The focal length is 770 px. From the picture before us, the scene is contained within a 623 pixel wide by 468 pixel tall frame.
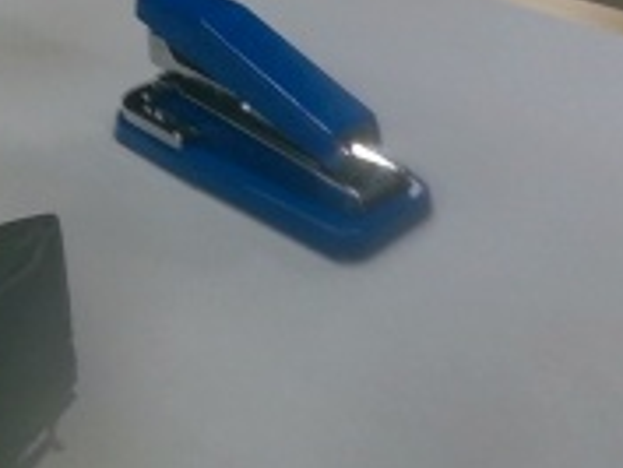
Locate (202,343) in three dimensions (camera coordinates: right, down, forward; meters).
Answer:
(-0.031, 0.031, 0.223)

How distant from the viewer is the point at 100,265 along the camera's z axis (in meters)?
0.252

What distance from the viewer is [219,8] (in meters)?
0.284

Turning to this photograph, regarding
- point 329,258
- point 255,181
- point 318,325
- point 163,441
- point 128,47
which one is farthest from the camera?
point 128,47

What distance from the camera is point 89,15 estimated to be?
1.407 ft

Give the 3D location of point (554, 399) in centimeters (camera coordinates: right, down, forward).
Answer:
(6.6, 4.5, 20.5)

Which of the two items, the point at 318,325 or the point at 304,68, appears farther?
the point at 304,68

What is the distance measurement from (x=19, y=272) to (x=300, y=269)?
17.4 cm

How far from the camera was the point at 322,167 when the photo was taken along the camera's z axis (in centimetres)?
26.6

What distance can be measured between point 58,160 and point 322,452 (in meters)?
0.173

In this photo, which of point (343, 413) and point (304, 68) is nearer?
point (343, 413)

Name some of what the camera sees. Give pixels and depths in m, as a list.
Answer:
- stapler (269, 121): 0.271 m

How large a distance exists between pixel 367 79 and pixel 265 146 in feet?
0.348

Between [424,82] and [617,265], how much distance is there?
14.7cm

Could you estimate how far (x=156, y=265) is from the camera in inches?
9.91

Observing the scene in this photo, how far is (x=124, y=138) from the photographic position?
310 mm

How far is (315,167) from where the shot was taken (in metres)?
0.267

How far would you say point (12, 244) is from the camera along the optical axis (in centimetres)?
8.2
